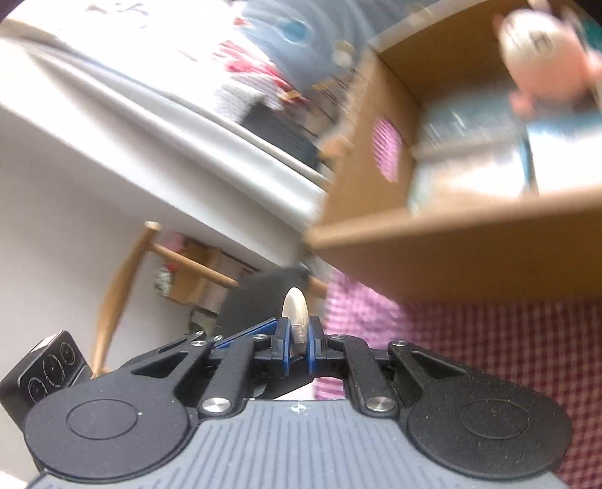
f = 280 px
(1) farther from camera: the spot at (462, 170) or the spot at (174, 225)?
Solution: The spot at (174, 225)
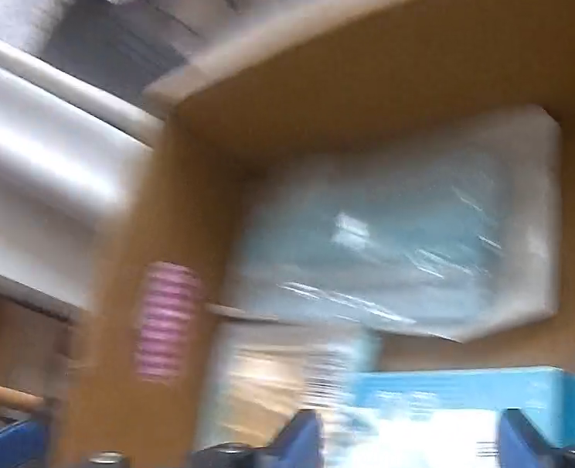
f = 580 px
(2) farther from camera: the spot at (270, 232) or the spot at (324, 338)?
Solution: The spot at (270, 232)
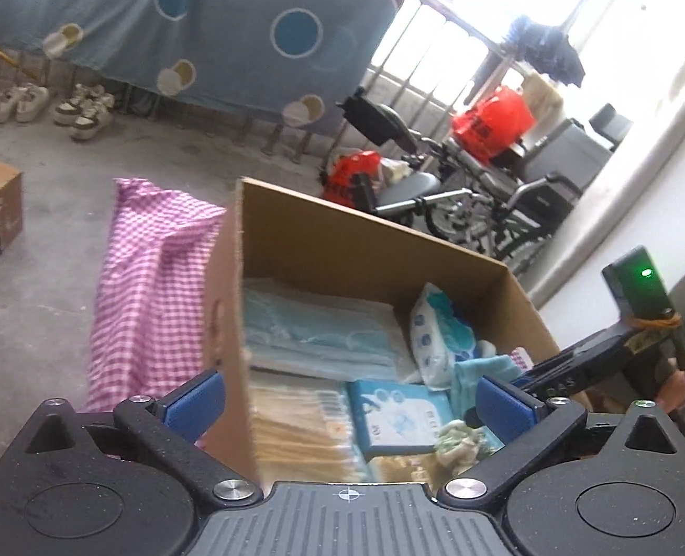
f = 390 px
(3) farther from camera: the spot at (218, 293) or the spot at (544, 222)?
Solution: The spot at (544, 222)
